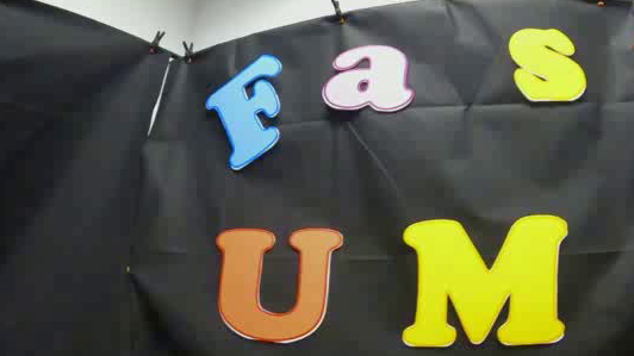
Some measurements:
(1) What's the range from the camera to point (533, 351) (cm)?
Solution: 53.0 cm
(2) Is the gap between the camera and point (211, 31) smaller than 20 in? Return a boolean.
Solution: false
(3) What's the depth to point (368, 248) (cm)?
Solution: 76.0 cm
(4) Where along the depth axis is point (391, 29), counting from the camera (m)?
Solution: 0.918 m
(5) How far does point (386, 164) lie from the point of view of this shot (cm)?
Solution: 79.3 cm
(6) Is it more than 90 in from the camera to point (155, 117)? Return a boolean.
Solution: false
